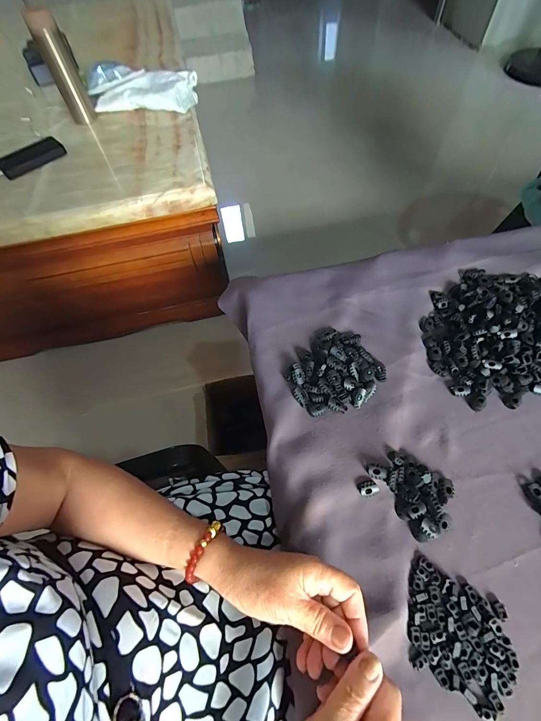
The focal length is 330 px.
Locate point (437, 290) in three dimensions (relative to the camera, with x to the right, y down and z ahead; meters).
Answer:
(0.268, -0.113, 0.530)

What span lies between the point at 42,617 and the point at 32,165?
3.614 ft

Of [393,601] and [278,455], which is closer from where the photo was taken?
[393,601]

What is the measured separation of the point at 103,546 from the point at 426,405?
409 millimetres

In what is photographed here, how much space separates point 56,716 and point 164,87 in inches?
52.84

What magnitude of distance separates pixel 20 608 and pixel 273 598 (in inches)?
7.18

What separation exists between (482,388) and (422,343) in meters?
0.096

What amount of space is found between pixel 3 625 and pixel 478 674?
0.390 metres

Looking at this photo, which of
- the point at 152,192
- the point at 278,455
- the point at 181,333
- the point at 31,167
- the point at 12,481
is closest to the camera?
the point at 12,481

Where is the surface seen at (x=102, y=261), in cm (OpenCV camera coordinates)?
(-46.5, -27.5, 91.5)

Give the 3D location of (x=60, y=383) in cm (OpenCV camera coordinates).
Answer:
(-83.7, 9.3, 131.5)

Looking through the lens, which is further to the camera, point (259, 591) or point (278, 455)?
point (278, 455)

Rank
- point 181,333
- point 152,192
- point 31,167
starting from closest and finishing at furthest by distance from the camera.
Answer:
point 152,192, point 31,167, point 181,333

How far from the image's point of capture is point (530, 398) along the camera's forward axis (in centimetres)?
43.7

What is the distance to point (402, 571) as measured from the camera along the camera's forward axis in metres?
0.343

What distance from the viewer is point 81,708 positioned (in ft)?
0.676

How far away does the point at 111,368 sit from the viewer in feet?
4.285

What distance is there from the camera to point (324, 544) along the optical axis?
36.3 cm

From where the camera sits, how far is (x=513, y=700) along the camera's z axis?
0.978 ft

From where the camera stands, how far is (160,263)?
938 millimetres

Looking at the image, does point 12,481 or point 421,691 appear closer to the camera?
point 12,481

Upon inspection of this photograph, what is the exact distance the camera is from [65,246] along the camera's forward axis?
2.753 ft

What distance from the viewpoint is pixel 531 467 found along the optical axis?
0.399 metres
